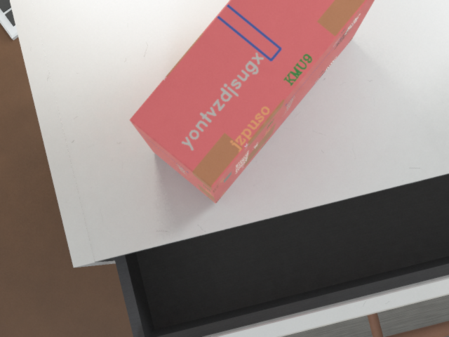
Guess how far the spot at (297, 203) is from the lens. I need it in m. 0.808
Guess how far the spot at (248, 304) is from the lens. I need it in m. 0.952
Guess how far the spot at (370, 71) is from the lens. I need it in m. 0.815
Guess how far the spot at (419, 318) is from the lens. I need it in m. 1.254
Guess how far the spot at (415, 177) is from the lens. I need it in m. 0.809
Guess how far the spot at (306, 335) is from the lens. I need it in m. 1.253
